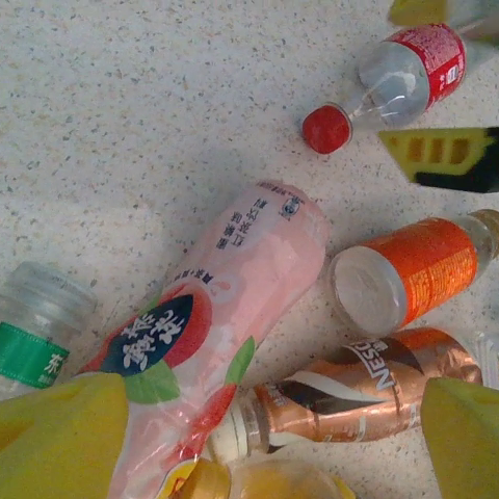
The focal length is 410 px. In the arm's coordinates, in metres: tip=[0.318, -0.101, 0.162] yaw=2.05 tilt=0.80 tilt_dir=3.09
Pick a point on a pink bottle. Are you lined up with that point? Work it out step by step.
Pink bottle: at (182, 356)
Where the gripper would land, going straight down: (178, 365)
Error right in the picture ≈ 0.002 m
Error up in the picture ≈ 0.004 m
Picture right, in the arm's axes = (cos(yaw), sin(yaw)) = (cos(2.05), sin(2.05)) = (-0.461, 0.887)
Picture up, in the arm's axes = (-sin(yaw), cos(yaw)) = (-0.887, -0.461)
Move = error right · picture right + error up · picture up = 0.002 · (-0.461, 0.887) + 0.004 · (-0.887, -0.461) = (-0.004, 0.000) m
Goal = tip + move = (0.318, -0.101) + (-0.004, 0.000) = (0.314, -0.101) m
Distance to move = √((-0.004)² + 0.000²) = 0.004 m
Lined up (within 0.02 m)? 0.004 < 0.02, so yes
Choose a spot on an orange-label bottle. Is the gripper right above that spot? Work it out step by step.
Orange-label bottle: at (431, 255)
Where the gripper would land, going straight down: (178, 365)
Error right in the picture ≈ 0.154 m
Error up in the picture ≈ 0.060 m
Picture right, in the arm's axes = (cos(yaw), sin(yaw)) = (cos(2.05), sin(2.05)) = (-0.461, 0.887)
Picture up, in the arm's axes = (-sin(yaw), cos(yaw)) = (-0.887, -0.461)
Move = error right · picture right + error up · picture up = 0.154 · (-0.461, 0.887) + 0.060 · (-0.887, -0.461) = (-0.124, 0.109) m
Goal = tip + move = (0.318, -0.101) + (-0.124, 0.109) = (0.194, 0.008) m
Distance to move = √((-0.124)² + 0.109²) = 0.165 m
Lined up (within 0.02 m)? 0.165 ≥ 0.02, so no
